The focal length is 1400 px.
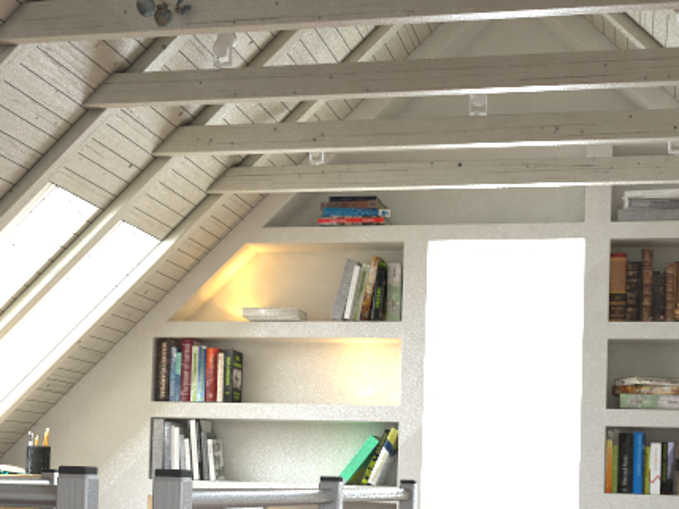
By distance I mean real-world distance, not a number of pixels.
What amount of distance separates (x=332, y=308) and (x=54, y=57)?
2288mm

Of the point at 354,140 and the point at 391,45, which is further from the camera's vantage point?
the point at 391,45

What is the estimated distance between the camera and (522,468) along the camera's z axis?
5708mm

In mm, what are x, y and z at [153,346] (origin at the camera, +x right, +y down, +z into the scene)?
(-771, 380, 5741)

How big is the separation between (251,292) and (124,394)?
2.25ft

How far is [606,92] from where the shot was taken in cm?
573

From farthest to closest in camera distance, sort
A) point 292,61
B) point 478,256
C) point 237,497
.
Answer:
point 478,256 → point 292,61 → point 237,497

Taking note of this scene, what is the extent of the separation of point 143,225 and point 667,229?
1969mm

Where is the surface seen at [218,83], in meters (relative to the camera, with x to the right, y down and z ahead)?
(-0.34, -0.47, 3.99)

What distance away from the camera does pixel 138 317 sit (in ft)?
18.8

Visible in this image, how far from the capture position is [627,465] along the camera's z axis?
531 cm

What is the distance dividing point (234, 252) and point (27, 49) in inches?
88.3

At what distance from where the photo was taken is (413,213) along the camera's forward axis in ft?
19.1

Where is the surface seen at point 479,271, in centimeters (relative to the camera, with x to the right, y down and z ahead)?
(57, 8, 580)

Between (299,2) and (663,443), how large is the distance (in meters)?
2.70

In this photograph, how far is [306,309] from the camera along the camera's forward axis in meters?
5.84

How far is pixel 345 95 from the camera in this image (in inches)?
155

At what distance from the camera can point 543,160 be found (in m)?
4.99

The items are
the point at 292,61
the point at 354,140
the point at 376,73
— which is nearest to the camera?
the point at 376,73

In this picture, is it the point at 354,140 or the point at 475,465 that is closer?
the point at 354,140

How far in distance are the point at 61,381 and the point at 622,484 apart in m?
2.27

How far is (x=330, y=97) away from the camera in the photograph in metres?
3.95
